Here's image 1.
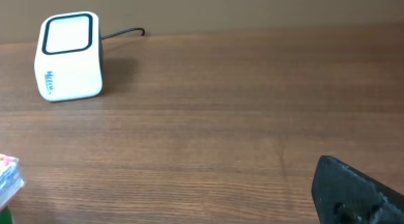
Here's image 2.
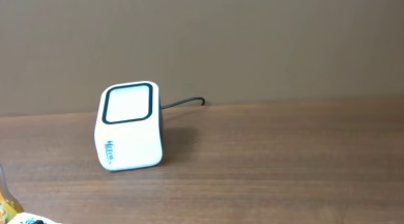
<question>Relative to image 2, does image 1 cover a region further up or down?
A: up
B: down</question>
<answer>B: down</answer>
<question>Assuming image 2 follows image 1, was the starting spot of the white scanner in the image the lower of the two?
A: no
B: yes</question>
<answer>A: no</answer>
